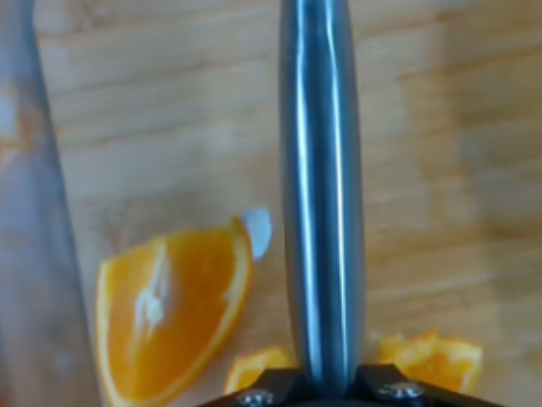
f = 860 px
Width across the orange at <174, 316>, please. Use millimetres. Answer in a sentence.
The orange at <174, 316> measures 49 mm across.
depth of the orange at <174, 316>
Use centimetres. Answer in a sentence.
The distance from the camera to the orange at <174, 316> is 27.1 cm.
